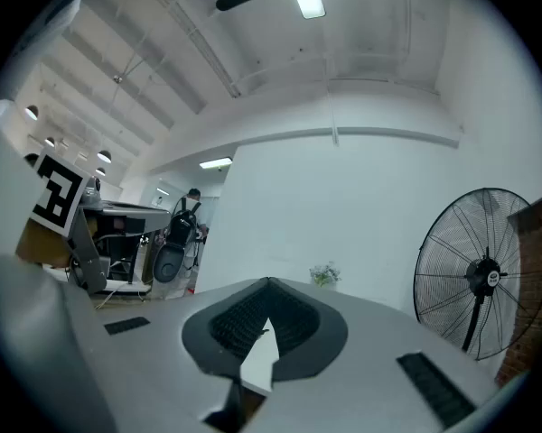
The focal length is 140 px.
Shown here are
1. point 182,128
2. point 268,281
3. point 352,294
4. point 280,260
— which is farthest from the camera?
point 182,128

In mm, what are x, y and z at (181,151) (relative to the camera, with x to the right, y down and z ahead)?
(-1667, -1204, 2108)

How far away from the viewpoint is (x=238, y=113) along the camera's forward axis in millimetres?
1718

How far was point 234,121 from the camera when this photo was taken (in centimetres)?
165.9

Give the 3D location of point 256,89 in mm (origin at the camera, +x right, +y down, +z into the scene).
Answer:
(-240, -2147, 1791)

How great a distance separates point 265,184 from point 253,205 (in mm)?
205

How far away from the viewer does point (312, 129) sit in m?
1.070

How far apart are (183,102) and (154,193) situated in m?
2.960

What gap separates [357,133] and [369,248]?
3.126ft

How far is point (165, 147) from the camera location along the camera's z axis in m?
2.738

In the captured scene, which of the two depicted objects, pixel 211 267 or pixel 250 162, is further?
pixel 250 162

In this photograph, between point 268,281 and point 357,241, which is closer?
point 268,281

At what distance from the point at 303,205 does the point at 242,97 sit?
7.563 feet

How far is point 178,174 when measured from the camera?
3.666m

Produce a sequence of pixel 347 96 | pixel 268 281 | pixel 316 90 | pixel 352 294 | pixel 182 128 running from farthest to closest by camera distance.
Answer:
1. pixel 182 128
2. pixel 316 90
3. pixel 347 96
4. pixel 352 294
5. pixel 268 281

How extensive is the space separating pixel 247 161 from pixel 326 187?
0.830 meters

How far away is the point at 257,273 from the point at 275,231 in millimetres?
324

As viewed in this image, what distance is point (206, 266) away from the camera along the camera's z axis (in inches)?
43.85

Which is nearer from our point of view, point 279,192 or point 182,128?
point 279,192

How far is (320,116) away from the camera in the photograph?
1.085 metres

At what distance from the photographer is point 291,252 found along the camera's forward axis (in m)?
0.878

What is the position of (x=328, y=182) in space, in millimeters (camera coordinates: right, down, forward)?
(414, -244, 925)

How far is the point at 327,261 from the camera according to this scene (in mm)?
772
